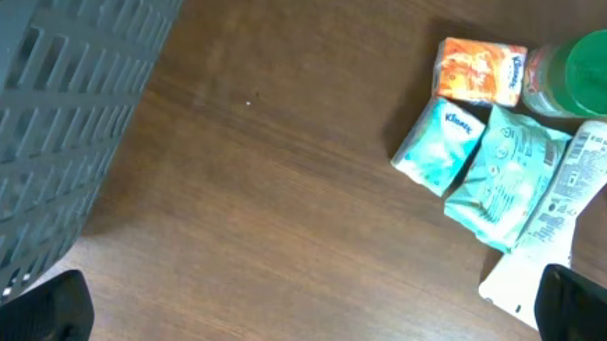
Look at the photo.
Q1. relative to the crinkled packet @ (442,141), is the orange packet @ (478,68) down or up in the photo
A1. up

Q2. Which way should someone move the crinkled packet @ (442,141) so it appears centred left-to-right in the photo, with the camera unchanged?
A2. left

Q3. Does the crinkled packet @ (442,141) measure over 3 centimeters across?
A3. yep

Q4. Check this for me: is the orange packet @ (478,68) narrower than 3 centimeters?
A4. nope

